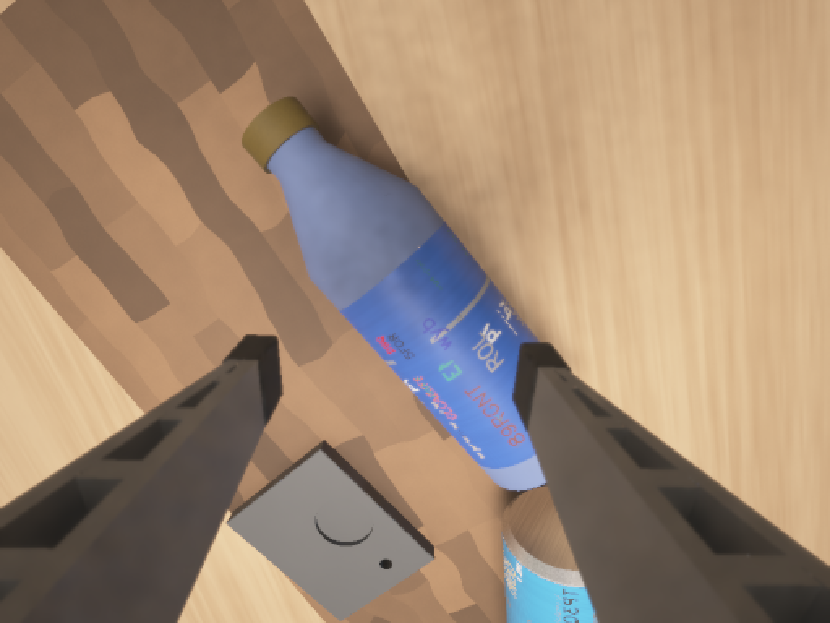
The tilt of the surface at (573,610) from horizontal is 12°.
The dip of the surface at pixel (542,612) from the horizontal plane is 37°.
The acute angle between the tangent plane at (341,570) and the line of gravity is 90°.
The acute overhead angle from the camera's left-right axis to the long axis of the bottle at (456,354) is 50°.
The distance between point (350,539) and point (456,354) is 0.167 meters.
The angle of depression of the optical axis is 75°.
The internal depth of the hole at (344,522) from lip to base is 0.003 meters.
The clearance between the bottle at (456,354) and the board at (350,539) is 0.075 meters.
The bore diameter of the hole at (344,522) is 0.036 meters.
